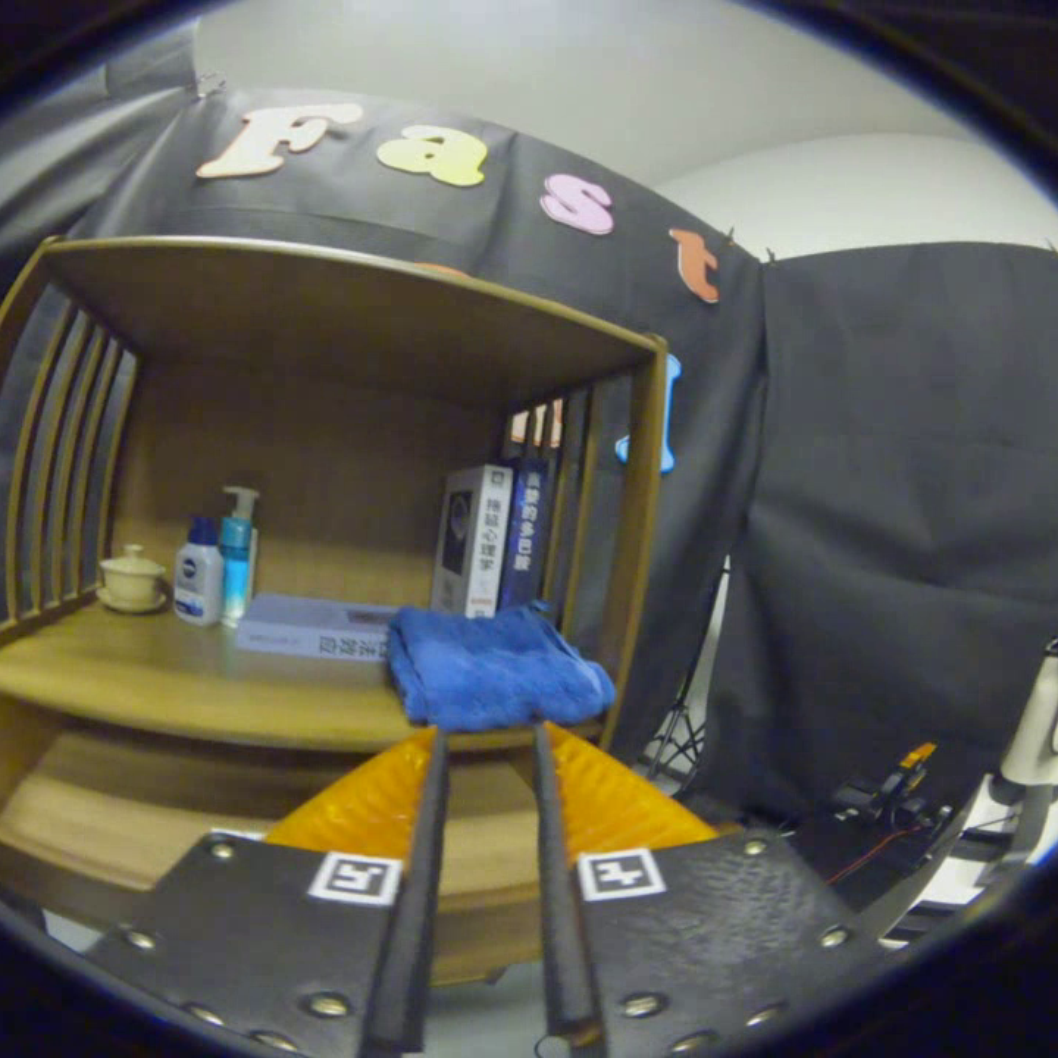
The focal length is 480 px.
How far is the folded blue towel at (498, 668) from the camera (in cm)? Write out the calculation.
Actual size ≈ 17.3 cm
Opposite edges: (388, 671), (600, 666)
Size in pixels = √((600 − 388)² + (671 − 666)²) = 212 px
Depth = focal length × actual size ÷ size in pixels = 480 × 17.3 ÷ 212 = 39.2 cm
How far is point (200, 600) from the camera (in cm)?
46.5
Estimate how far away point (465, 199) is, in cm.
63.6
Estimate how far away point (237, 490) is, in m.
0.54
